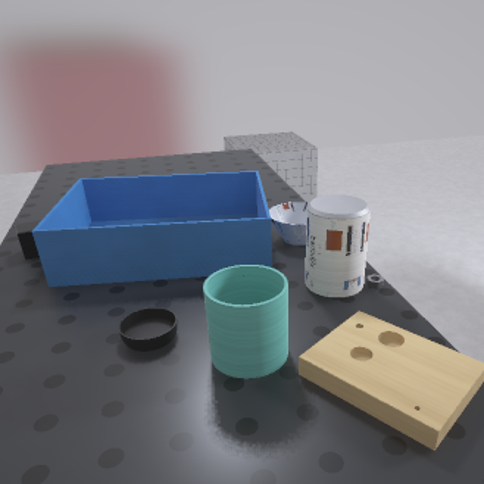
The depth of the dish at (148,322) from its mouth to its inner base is 13 millimeters.
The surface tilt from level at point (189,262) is 90°.
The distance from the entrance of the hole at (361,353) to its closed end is 7 millimeters.
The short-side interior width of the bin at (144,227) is 209 millimeters.
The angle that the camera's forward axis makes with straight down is 66°.
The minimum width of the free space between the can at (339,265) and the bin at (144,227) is 51 millimeters.
